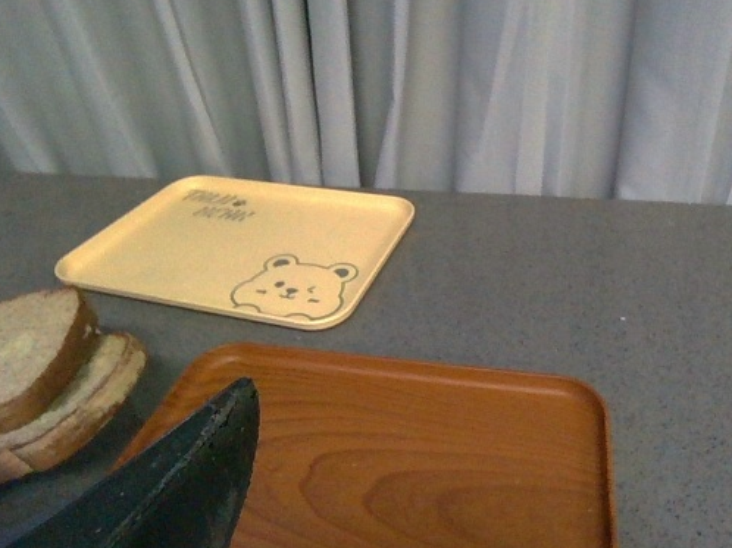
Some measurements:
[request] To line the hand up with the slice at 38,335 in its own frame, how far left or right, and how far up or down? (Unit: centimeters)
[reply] It's 26.7 cm left and 14.9 cm down.
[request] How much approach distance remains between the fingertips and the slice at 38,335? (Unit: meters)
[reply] Roughly 0.214 m.
